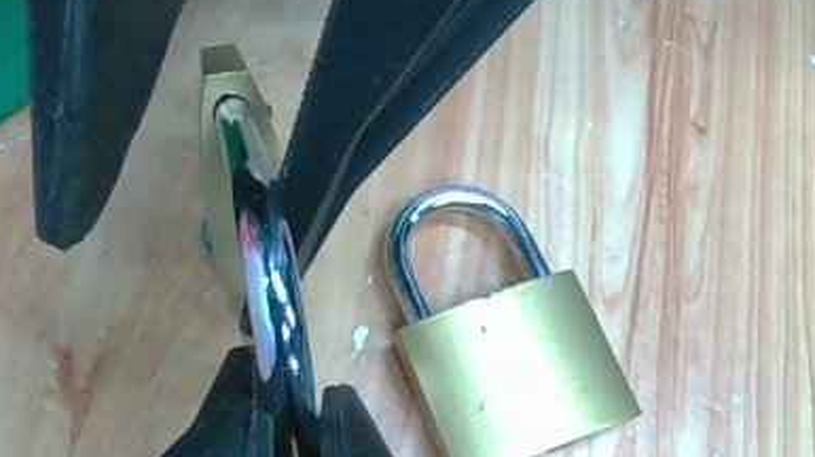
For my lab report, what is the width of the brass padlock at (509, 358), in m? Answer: 0.046 metres
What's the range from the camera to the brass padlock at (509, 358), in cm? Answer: 21.1 centimetres
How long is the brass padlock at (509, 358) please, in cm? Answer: 7.0 centimetres
